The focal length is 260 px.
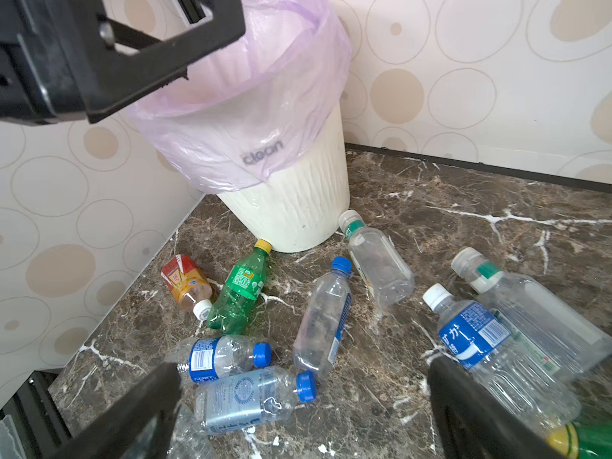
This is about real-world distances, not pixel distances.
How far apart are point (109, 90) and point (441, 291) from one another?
37.0 centimetres

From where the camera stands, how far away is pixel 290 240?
453 millimetres

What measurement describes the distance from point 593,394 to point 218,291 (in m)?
0.527

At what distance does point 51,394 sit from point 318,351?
1.747 ft

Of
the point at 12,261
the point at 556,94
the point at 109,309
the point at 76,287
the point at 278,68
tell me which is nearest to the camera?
the point at 278,68

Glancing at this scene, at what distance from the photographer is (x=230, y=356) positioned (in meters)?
0.369

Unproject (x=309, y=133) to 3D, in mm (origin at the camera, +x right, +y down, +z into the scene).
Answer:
(4, -102, 288)

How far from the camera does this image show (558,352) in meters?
0.265

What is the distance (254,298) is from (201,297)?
0.325 feet

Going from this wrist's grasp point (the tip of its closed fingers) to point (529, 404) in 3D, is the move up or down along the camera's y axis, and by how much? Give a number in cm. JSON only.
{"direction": "down", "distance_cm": 11.1}

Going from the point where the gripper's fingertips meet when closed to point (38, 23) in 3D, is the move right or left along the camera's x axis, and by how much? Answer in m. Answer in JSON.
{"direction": "left", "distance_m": 0.076}

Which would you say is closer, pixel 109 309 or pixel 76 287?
pixel 76 287

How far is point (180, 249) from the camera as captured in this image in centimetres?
58.3

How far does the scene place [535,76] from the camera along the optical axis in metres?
0.370

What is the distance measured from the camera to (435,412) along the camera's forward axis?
0.091 metres

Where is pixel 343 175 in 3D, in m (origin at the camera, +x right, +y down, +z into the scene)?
(0.065, -0.087, 0.438)

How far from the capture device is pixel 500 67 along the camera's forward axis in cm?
38.2

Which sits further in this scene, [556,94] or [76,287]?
[76,287]

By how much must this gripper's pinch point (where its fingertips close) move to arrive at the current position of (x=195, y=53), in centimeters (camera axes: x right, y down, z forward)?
(-4.6, -12.1, 1.5)

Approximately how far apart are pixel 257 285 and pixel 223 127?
25.4cm

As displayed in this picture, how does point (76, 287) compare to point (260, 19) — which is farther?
point (76, 287)

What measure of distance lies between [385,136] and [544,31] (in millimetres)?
282

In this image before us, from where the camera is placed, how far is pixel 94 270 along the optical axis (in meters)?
0.556

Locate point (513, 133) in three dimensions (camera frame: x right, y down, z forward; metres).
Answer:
(0.357, -0.155, 0.441)

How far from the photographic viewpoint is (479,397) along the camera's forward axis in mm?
72

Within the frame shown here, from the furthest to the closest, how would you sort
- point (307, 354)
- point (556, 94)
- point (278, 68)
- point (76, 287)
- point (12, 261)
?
point (76, 287) → point (12, 261) → point (556, 94) → point (307, 354) → point (278, 68)

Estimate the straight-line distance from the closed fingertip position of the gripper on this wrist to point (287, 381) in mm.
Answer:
274
